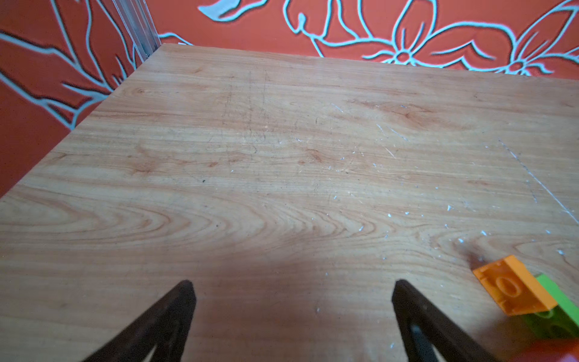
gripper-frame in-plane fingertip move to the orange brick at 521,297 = Right by 6.2 in, down by 1.8 in
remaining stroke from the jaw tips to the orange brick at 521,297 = 1.0 in
